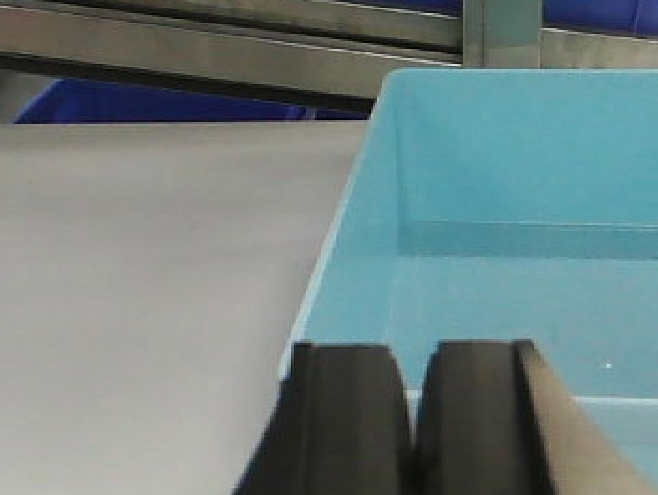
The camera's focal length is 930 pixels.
Query: Locate a blue box and estimate the distance from the camera (inches). If something is missing from the image, reply 'n/a'.
Result: (x=625, y=278), 20.6 in
